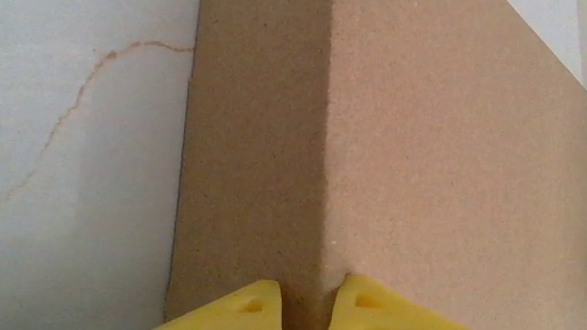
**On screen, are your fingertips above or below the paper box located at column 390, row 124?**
below

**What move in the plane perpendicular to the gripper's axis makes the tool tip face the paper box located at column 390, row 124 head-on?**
2.0 cm to the right / 2.8 cm up

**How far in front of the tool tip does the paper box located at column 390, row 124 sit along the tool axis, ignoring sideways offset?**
approx. 2.8 cm

